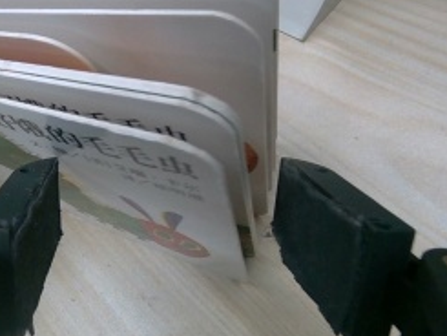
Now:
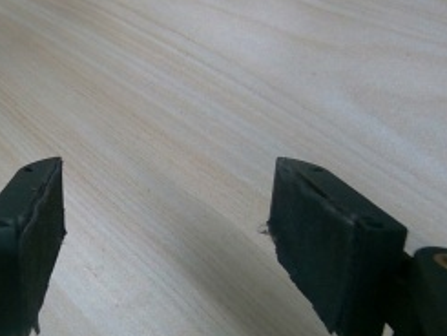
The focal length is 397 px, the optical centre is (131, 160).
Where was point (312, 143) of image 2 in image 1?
hidden
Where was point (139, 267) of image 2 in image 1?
[191, 301]
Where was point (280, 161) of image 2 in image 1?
on the gripper
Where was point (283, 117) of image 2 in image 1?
hidden
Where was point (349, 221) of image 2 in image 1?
on the gripper
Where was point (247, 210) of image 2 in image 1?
hidden
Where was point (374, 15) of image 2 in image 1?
[413, 91]
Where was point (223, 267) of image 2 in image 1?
[269, 307]
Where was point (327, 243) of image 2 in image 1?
on the gripper
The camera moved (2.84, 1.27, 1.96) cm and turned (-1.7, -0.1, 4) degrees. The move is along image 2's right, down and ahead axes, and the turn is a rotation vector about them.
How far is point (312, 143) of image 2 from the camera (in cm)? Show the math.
In image 1: hidden, so can't triangulate
Estimated depth: about 15.4 cm
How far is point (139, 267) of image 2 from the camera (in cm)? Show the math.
In image 1: (191, 301)
Lens distortion: small
Without the rotation = (191, 301) rotated by (1.7, 0.1, -4) degrees = (200, 283)
Parallax in x = 200 - 139 = 61 px
Pixels from centre = 200 - 131 = 69 px
Depth = (focal length * move right - pixels from centre * move ahead) / parallax = (397 * 2.84 - 69 * 1.96) / 61 = (1127.48 - 135.24) / 61 = 992.24 / 61 = 16.3 cm
